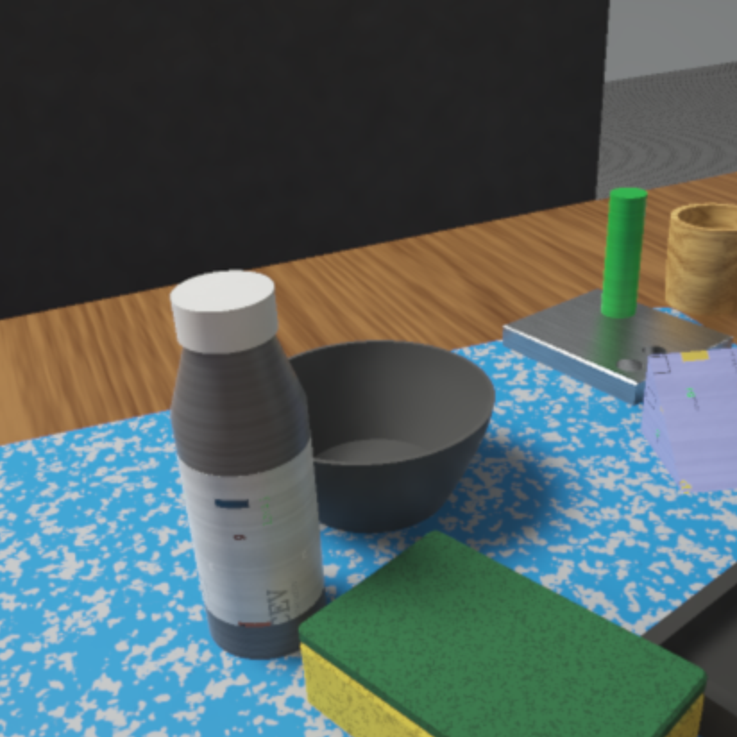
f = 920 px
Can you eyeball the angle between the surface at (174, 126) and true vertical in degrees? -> 0°
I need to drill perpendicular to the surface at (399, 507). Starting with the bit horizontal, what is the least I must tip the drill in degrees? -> 25°
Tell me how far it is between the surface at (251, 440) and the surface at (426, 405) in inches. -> 6 inches
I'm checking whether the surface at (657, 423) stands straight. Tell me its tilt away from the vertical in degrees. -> 2°
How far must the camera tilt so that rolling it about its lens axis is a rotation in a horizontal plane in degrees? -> 63°
